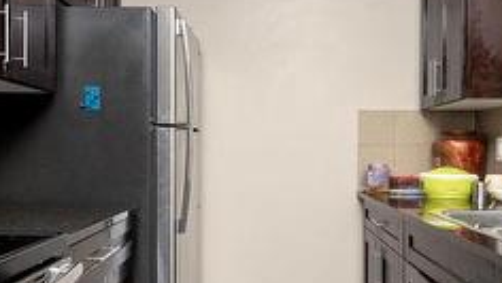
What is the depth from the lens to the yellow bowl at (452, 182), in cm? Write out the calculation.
Opposite edges: (419, 179), (478, 181)
True span parallel to the image plane ~ 27.9 cm
Span in pixels = sqrt((478 - 419)**2 + (181 - 179)**2) = 59 px
Focal length ~ 550 px
Depth = focal length * true span / span in pixels = 550 * 27.9 / 59 = 260.1 cm
